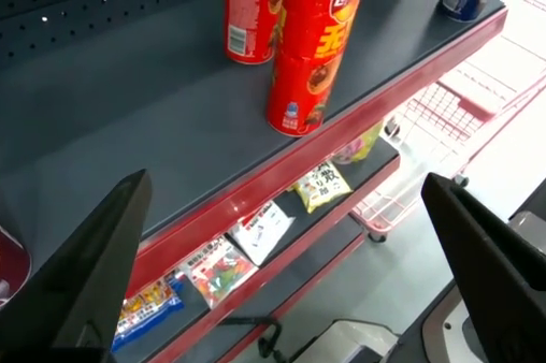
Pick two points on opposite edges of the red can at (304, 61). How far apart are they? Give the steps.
Real size: about 5.9 cm
Endpoints: (276, 53), (336, 71)
Apparent size = sqrt((336 - 276)^2 + (71 - 53)^2) = 63 px
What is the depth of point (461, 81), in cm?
79.7
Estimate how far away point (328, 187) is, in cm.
84.2
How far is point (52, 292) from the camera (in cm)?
7.7
